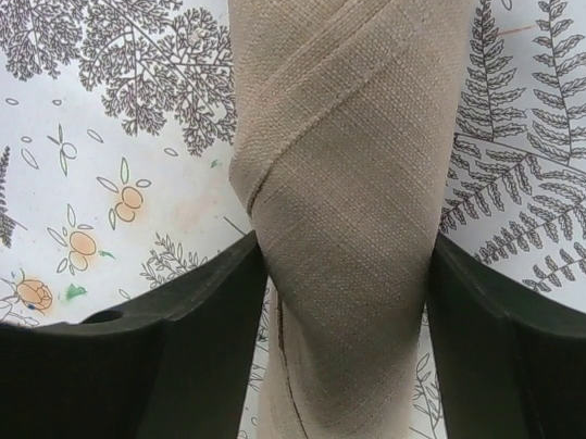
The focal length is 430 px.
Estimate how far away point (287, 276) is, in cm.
11.9
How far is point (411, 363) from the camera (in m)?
0.135
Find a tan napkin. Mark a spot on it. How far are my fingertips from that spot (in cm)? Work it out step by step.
Where the fingertips would meet: pixel (344, 238), depth ≈ 14.9 cm
Tan napkin: pixel (349, 9), depth ≈ 9.5 cm
Ahead = object depth - fingertip depth = 9.5 - 14.9 = -5.4 cm
Right of the fingertips ≈ 0.2 cm
Down from the fingertips ≈ -5.8 cm
Straight-line distance = sqrt(ahead^2 + right^2 + down^2) = sqrt((-5.4)^2 + 0.2^2 + (-5.8)^2) = 7.9 cm
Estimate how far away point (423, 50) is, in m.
0.099
